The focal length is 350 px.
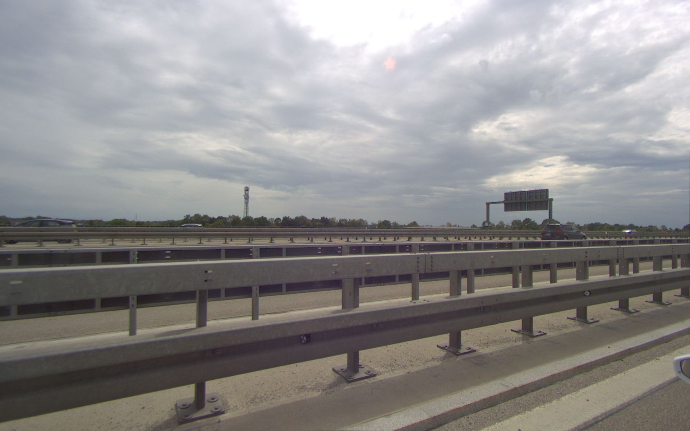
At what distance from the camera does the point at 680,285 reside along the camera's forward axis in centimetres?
730

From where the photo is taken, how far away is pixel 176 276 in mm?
8896

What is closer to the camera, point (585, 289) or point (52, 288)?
point (585, 289)

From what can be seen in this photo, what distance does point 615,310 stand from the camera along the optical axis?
5.55 metres

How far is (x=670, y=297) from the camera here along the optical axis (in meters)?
6.66

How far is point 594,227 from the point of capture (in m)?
40.6

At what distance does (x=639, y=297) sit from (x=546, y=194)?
72.4 meters

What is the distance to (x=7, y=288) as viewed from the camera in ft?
23.5

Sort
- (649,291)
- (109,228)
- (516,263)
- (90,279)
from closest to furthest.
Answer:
(516,263) → (649,291) → (90,279) → (109,228)

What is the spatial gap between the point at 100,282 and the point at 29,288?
3.81ft

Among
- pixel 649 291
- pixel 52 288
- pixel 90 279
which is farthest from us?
pixel 90 279

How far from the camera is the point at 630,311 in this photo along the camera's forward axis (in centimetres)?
562

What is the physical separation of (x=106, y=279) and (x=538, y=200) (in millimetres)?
78415

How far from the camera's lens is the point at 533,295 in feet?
13.7

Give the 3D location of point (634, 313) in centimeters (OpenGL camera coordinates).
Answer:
(443, -142, -546)

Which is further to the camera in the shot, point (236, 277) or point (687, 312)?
point (236, 277)

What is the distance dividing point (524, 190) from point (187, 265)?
271 feet

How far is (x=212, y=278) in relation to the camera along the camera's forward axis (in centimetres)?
862

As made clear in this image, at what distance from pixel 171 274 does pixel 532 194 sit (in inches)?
3052

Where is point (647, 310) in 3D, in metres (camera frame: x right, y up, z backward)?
(4.75, -1.41, -5.62)

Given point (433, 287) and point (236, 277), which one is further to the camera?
point (236, 277)

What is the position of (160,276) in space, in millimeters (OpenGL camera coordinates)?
(-4695, -1394, -8849)

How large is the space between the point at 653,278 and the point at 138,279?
33.2 ft
